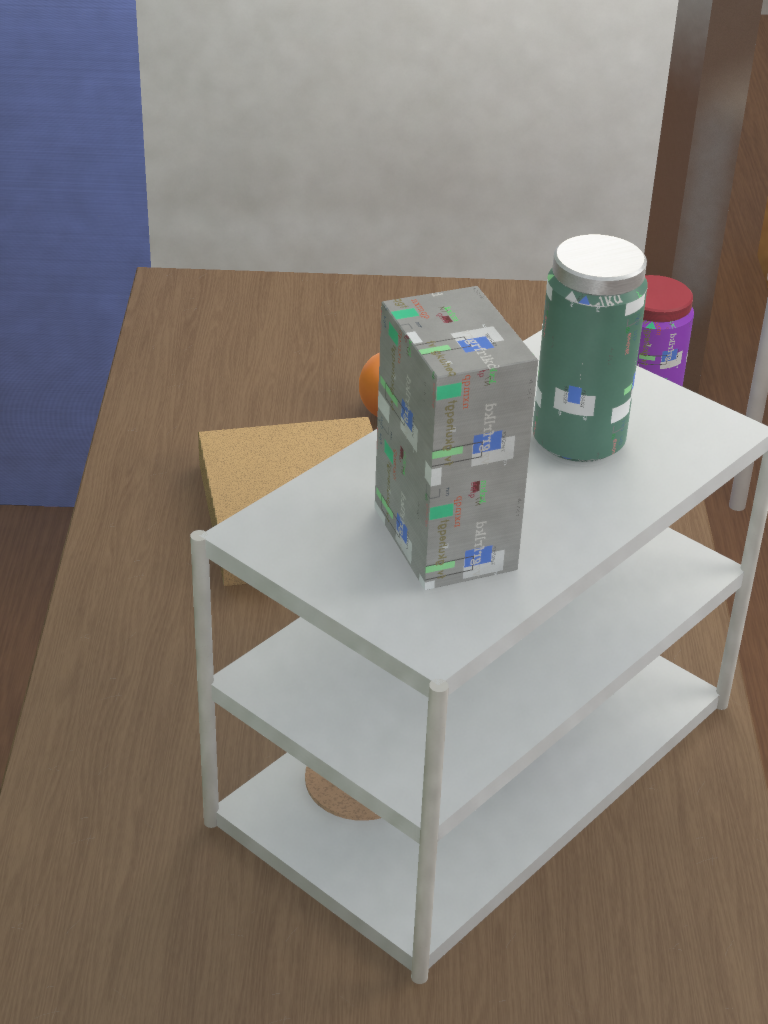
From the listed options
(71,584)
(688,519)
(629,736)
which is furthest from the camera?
(688,519)

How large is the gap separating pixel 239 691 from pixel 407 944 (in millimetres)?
217

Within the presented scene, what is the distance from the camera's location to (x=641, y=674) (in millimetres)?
1477

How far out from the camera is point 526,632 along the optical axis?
1128mm

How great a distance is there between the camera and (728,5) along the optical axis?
2.784m

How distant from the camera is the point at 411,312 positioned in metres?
1.098

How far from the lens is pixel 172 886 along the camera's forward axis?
1.297 m

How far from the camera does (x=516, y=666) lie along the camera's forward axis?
4.206 ft

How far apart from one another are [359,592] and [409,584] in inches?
1.35

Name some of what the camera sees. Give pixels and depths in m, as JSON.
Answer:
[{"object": "jar", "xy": [589, 347], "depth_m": 1.197}]

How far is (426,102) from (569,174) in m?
0.202

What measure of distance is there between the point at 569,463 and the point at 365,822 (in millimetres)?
320

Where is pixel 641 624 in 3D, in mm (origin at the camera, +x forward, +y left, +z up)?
(1324, -197, -86)

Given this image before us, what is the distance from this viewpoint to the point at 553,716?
1241 millimetres

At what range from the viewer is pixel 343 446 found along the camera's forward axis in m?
1.689

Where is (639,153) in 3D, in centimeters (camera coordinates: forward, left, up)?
(213.8, -31.5, 44.2)

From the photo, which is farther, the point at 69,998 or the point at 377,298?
the point at 377,298

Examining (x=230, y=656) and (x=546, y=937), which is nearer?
(x=546, y=937)
